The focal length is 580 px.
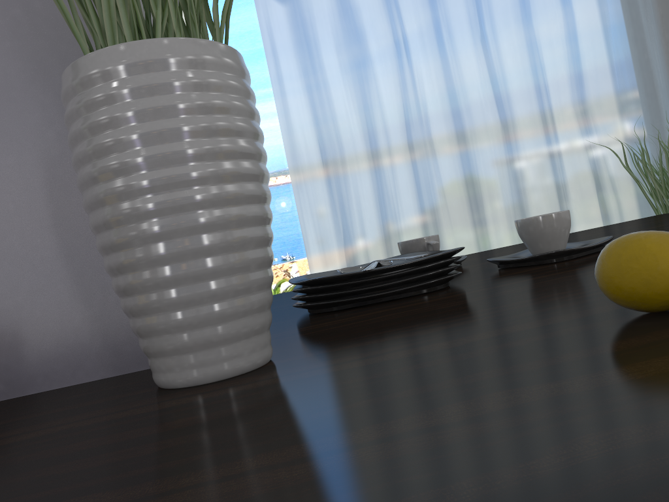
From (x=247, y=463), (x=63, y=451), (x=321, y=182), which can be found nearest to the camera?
(x=247, y=463)

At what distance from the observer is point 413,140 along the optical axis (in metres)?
3.60

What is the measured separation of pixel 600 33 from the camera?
12.1 ft

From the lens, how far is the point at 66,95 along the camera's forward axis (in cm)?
42

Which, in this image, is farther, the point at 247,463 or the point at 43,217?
the point at 43,217

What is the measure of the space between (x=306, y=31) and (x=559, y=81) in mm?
1632

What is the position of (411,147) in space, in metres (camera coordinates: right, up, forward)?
(0.47, 0.64, 3.57)

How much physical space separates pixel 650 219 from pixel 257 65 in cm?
290

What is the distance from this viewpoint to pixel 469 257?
1275 mm

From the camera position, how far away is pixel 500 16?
367cm

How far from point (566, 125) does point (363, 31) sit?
142cm

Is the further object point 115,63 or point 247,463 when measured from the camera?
point 115,63

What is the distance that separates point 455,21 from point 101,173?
3.65 m

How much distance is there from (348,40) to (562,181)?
1.62 m

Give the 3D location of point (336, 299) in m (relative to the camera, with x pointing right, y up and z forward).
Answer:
(0.00, -0.06, 0.72)

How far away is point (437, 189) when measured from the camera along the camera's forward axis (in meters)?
3.63

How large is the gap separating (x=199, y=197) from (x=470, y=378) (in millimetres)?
221

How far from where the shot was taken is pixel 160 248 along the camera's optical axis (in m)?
0.40

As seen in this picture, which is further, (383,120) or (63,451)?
(383,120)

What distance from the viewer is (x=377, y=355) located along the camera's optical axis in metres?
0.40

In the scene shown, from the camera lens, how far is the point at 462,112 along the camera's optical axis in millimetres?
3654

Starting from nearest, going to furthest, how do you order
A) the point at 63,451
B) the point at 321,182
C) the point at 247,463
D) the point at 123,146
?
the point at 247,463 → the point at 63,451 → the point at 123,146 → the point at 321,182

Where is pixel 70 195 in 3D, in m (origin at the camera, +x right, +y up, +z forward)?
(-0.25, 0.05, 0.56)
